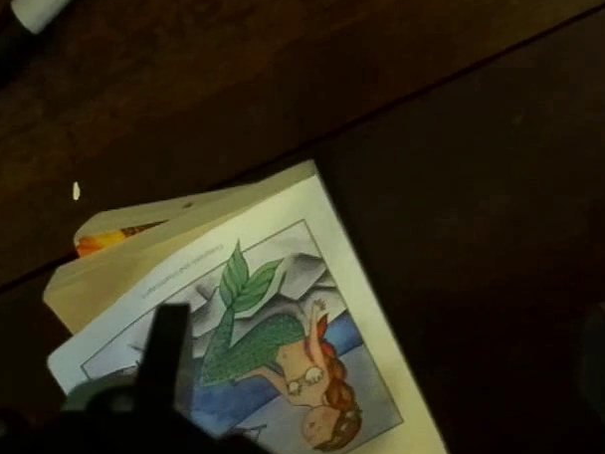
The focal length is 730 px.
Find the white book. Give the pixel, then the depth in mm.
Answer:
(302, 325), 319 mm

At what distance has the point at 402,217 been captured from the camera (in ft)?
1.130

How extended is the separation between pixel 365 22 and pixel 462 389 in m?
0.191

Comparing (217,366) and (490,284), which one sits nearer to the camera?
(217,366)

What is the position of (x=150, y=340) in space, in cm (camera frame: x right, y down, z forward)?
(-2.9, 2.2, 13.9)

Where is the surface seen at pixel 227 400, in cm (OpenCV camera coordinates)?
(-3.4, 7.7, 32.2)

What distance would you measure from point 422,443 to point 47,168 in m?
0.219

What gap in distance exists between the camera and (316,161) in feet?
1.096

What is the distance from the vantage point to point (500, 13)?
312 millimetres

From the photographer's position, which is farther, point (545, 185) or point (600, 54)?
point (545, 185)

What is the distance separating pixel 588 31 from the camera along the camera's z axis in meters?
0.312

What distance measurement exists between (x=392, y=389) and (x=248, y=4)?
0.181 meters

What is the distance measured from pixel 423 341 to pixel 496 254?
0.188 ft

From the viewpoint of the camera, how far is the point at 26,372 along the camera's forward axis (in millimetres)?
381

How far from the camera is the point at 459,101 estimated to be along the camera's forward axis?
1.062ft

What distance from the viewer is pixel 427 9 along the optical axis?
312 millimetres

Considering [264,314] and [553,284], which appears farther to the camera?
[553,284]

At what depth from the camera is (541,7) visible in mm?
311
